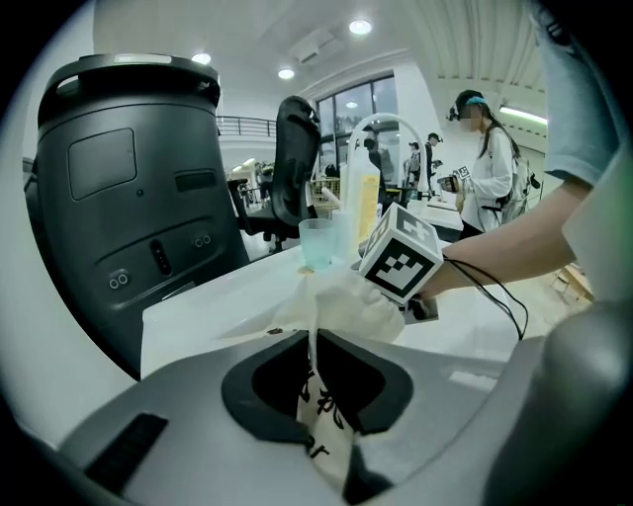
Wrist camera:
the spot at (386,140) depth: 3.63 meters
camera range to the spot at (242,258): 0.51 meters
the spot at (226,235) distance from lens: 0.42 meters
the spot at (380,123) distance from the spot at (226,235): 5.54 meters
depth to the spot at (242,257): 0.51 meters
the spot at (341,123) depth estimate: 4.29 meters
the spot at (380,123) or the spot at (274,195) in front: the spot at (274,195)
